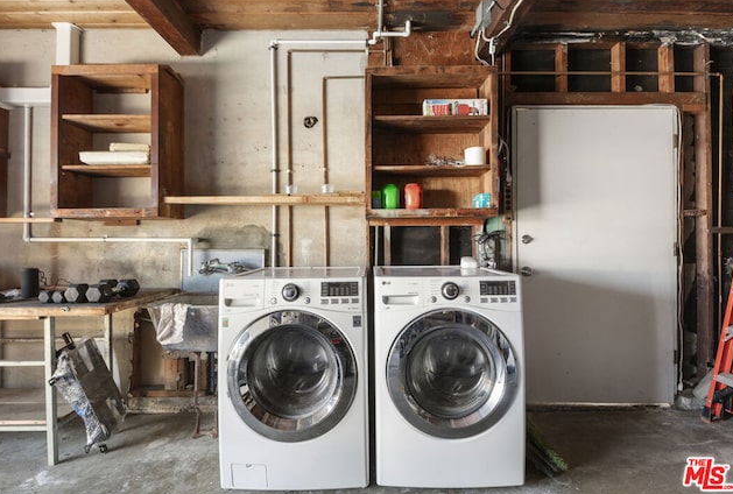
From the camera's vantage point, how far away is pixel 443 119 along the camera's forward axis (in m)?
2.13

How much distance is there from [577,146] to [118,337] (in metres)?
3.34

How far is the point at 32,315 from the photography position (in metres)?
1.81

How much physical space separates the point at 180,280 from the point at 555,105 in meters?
2.78

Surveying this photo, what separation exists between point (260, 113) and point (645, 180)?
8.57ft

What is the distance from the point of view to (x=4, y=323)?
2445 millimetres

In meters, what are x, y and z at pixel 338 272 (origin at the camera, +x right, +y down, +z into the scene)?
(-0.15, 0.14, 1.98)

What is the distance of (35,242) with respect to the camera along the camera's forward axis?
2.48 m

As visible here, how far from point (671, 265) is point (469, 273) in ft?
5.24

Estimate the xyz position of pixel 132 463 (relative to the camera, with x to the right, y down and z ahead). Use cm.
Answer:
(-120, 111, 186)

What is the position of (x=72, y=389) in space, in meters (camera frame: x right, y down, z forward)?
(-1.53, 0.74, 1.89)

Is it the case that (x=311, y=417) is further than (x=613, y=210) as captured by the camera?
No

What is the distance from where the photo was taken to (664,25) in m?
2.39

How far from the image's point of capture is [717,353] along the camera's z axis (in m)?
2.21

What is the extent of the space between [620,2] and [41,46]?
3.80 meters

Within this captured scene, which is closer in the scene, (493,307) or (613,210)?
(493,307)

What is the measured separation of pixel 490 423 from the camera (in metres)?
1.59

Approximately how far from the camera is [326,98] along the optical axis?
2503 mm

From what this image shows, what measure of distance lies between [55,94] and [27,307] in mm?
1272

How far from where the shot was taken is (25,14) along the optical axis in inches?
92.7

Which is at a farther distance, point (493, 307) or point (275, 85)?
point (275, 85)
